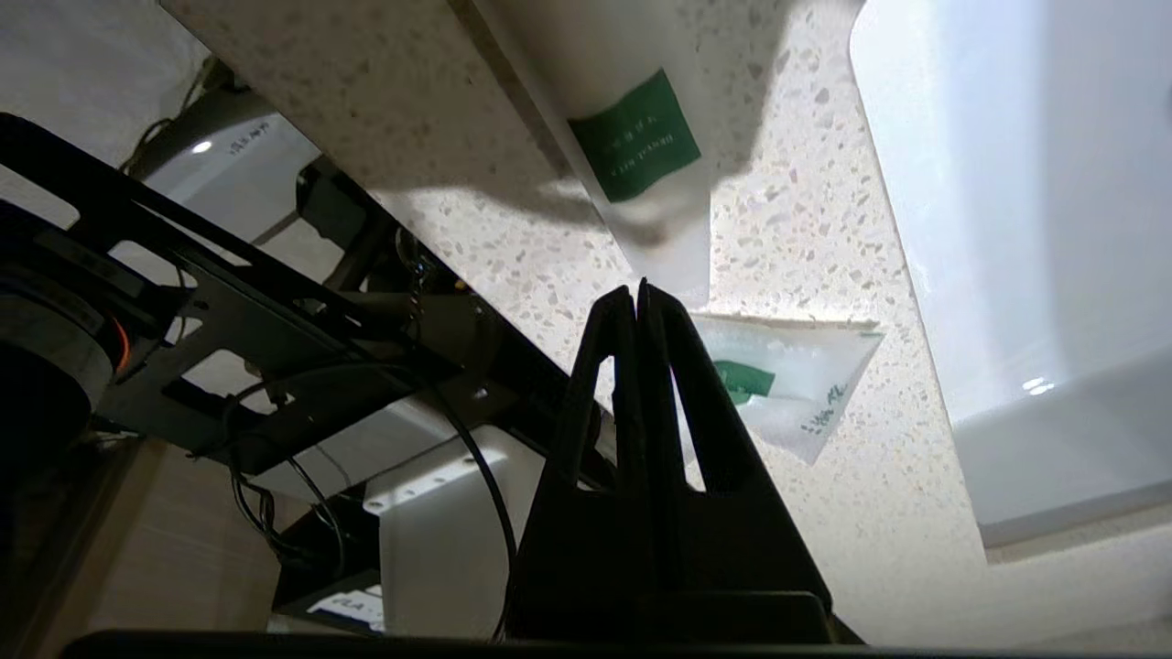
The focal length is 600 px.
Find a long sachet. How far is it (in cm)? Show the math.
Location: (633, 137)
Opposite edges: (568, 162), (707, 101)
Size in the image = √((707 - 568)² + (162 - 101)²) = 152 px
Real size ≈ 3.9 cm
Distance from the camera = focal length · real size / size in the image = 600 · 3.9 / 152 = 15.4 cm
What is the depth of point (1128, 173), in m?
0.301
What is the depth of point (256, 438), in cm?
37.2
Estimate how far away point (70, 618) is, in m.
1.397
